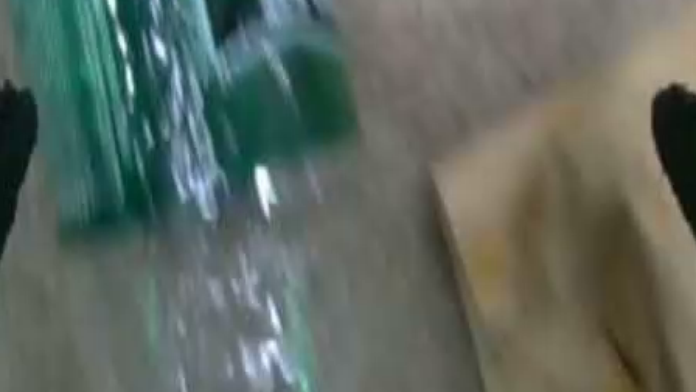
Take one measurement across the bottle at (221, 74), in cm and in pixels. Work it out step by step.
True size ≈ 5.1 cm
Edges: (41, 105), (341, 55)
Apparent size = √((341 - 41)² + (105 - 55)²) = 304 px
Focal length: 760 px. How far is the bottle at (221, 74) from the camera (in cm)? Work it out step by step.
Depth = focal length · true size / apparent size = 760 · 5.1 / 304 = 12.7 cm
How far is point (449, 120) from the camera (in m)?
0.19
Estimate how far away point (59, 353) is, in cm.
16.2
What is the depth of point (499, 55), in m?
0.19
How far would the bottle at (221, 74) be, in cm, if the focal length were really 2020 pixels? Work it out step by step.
Depth = focal length · true size / apparent size = 2020 · 5.1 / 304 = 33.9 cm
